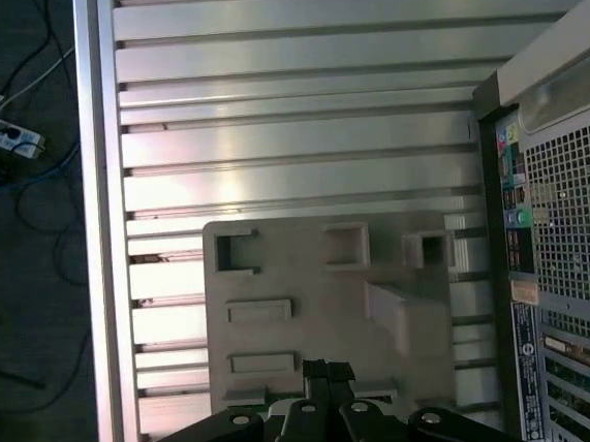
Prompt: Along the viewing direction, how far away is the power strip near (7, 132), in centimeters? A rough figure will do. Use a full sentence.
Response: Along the camera's viewing axis, the power strip near (7, 132) is 115 cm out.

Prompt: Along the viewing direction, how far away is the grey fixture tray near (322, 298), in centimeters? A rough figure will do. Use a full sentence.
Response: Along the camera's viewing axis, the grey fixture tray near (322, 298) is 36 cm out.

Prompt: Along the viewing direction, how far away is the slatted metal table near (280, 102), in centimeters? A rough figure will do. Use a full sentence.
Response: Along the camera's viewing axis, the slatted metal table near (280, 102) is 37 cm out.

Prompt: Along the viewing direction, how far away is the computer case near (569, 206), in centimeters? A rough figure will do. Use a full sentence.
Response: Along the camera's viewing axis, the computer case near (569, 206) is 27 cm out.

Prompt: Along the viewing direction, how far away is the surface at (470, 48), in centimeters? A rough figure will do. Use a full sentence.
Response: Along the camera's viewing axis, the surface at (470, 48) is 38 cm out.

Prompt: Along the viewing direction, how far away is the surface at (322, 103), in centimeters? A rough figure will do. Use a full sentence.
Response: Along the camera's viewing axis, the surface at (322, 103) is 37 cm out.

